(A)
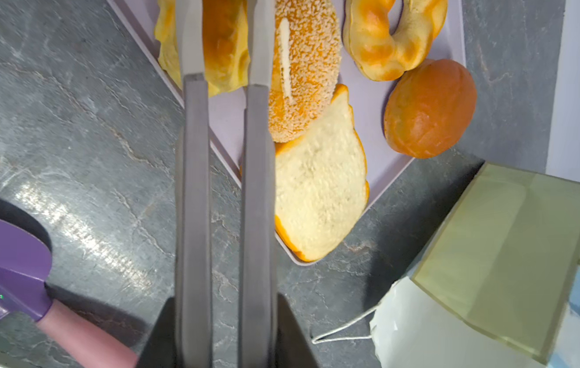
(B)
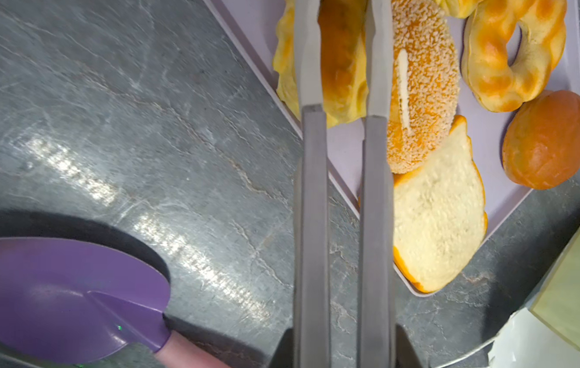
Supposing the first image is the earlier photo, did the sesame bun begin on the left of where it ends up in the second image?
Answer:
yes
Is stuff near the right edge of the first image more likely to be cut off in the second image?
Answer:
yes
